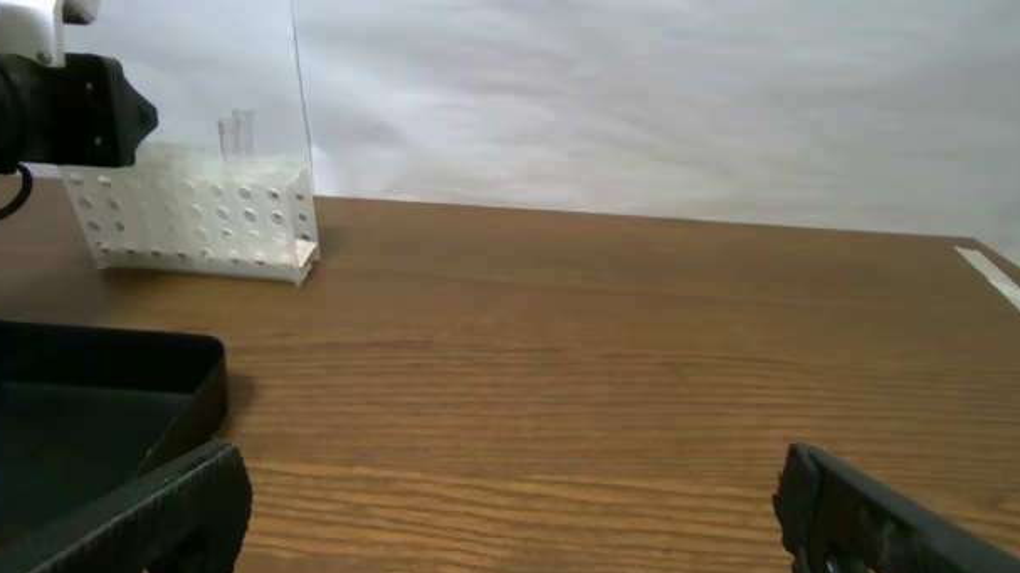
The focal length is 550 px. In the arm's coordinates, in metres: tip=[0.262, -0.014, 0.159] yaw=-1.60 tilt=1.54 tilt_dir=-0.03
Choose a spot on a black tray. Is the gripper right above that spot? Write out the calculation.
Black tray: at (101, 400)
Going straight down, the gripper lands: below the image
Error right in the image ≈ -0.247 m
Error up in the image ≈ 0.185 m
Image right, in the arm's axes = (cos(yaw), sin(yaw)) = (cos(-1.60), sin(-1.60)) = (-0.029, -1.000)
Image up, in the arm's axes = (-sin(yaw), cos(yaw)) = (1.000, -0.029)
Move = error right * image right + error up * image up = -0.247 * (-0.029, -1.000) + 0.185 * (1.000, -0.029) = (0.192, 0.242) m
Target = tip + move = (0.262, -0.014) + (0.192, 0.242) = (0.454, 0.228) m
Length of the move = sqrt(0.192^2 + 0.242^2) = 0.309 m
Lined up (within 0.02 m)? 0.309 >= 0.02, so no
